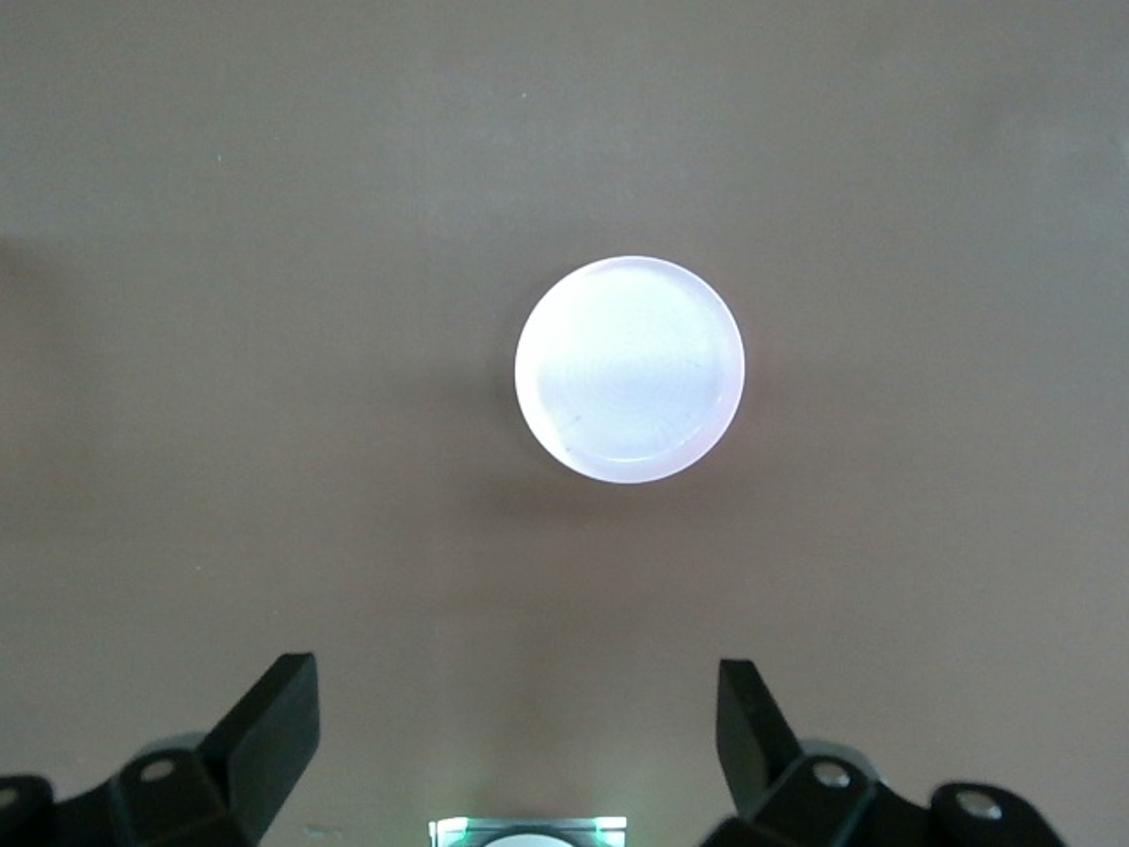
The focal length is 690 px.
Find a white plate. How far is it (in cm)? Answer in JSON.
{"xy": [628, 369], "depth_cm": 56.3}
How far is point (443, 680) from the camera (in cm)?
63.6
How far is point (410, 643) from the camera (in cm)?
62.7
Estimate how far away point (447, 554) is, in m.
0.605
